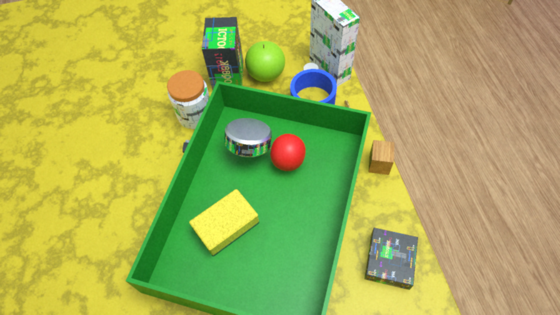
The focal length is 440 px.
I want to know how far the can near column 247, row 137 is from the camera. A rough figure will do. Around 30 inches
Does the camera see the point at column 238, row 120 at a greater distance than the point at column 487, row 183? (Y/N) N
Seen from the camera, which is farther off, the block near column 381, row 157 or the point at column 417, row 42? The point at column 417, row 42
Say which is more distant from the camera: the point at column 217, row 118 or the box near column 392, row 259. The point at column 217, row 118
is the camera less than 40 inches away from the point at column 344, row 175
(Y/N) Y
